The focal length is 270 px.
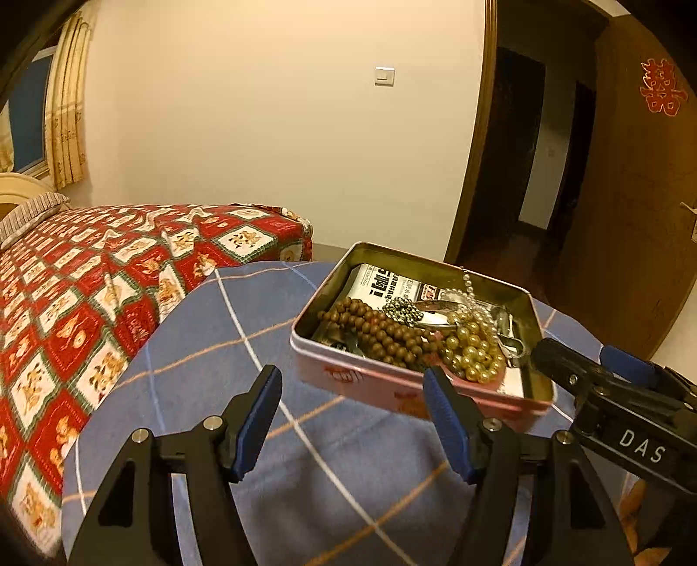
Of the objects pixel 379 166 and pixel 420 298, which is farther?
pixel 379 166

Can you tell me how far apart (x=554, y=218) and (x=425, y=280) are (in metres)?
3.273

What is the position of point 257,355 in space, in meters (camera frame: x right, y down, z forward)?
(-0.079, 0.046, 0.211)

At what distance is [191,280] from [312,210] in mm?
1180

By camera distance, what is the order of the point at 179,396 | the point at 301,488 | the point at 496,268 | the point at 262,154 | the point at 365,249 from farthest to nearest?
the point at 496,268
the point at 262,154
the point at 365,249
the point at 179,396
the point at 301,488

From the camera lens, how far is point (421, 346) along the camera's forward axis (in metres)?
0.193

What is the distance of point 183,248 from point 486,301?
41.7 cm

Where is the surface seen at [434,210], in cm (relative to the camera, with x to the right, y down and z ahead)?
(41.8, -44.8, 125.1)

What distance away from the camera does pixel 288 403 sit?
18.3 cm

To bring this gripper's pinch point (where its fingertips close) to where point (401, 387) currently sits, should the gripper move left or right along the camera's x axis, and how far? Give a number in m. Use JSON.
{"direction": "right", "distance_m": 0.032}

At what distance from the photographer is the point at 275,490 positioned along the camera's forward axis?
129 millimetres

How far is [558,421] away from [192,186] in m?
1.930

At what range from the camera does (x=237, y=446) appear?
0.067m

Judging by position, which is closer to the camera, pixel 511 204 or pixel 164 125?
pixel 164 125

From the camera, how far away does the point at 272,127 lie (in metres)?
1.139

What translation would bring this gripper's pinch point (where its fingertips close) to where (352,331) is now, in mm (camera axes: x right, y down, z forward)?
(1, -10, 78)

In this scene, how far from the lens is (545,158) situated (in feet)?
6.766

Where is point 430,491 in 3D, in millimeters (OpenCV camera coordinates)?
(51, 123, 134)

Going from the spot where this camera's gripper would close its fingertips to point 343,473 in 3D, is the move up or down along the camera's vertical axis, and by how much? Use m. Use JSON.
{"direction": "down", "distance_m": 0.075}

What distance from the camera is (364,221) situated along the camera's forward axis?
1.368 metres

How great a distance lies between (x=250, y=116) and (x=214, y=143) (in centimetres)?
29.2

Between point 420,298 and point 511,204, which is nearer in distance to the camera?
point 420,298

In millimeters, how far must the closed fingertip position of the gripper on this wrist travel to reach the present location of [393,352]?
59

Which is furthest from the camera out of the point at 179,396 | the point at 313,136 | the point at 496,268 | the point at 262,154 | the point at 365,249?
the point at 496,268

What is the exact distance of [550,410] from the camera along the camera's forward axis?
0.180 metres

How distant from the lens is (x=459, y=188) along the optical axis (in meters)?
1.154

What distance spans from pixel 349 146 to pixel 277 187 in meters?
0.458
